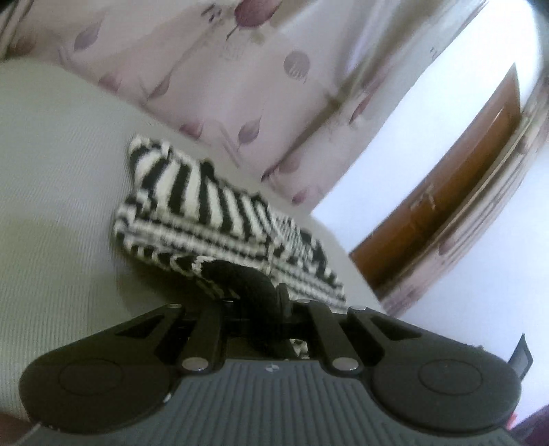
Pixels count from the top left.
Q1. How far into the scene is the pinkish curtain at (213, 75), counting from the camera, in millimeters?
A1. 516

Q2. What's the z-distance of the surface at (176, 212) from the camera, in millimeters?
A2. 311

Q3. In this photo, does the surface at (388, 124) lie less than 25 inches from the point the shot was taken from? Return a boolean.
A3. False

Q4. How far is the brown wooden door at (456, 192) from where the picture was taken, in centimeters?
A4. 123.1

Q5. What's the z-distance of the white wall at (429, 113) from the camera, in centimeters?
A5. 81.7

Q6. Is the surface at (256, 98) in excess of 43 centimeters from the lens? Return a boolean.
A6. True

